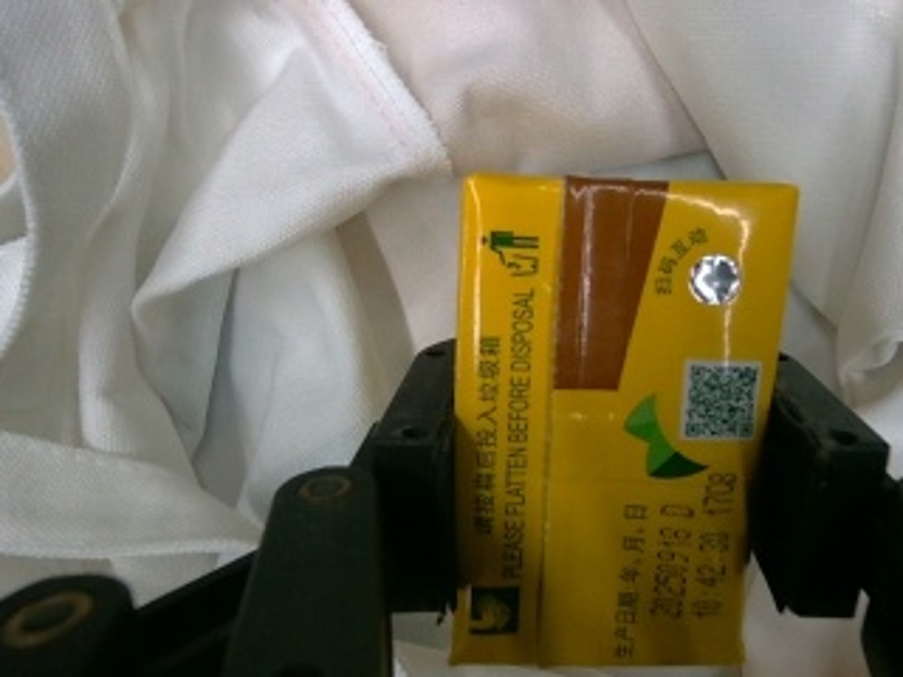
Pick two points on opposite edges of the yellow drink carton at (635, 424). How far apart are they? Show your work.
True size: about 3.4 cm
Opposite edges: (456, 418), (763, 429)
Apparent size = sqrt((763 - 456)^2 + (429 - 418)^2) = 307 px
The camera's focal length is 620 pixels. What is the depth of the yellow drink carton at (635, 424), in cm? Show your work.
Depth = focal length * true size / apparent size = 620 * 3.4 / 307 = 6.9 cm
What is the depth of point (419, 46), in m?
0.143
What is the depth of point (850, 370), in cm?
15.2
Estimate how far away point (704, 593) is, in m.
0.071
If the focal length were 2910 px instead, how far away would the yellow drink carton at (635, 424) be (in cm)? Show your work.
Depth = focal length * true size / apparent size = 2910 * 3.4 / 307 = 32.2 cm
